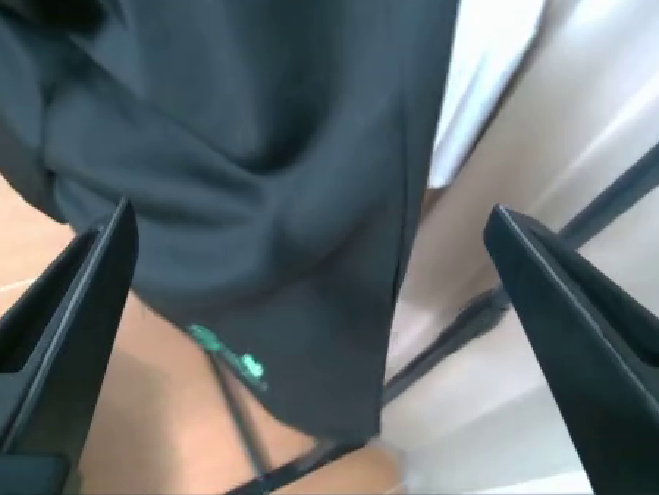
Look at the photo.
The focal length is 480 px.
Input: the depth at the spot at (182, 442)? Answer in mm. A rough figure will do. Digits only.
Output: 1080
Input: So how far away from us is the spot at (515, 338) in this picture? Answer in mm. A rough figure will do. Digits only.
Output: 808
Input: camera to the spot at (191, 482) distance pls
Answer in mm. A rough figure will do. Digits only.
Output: 1037
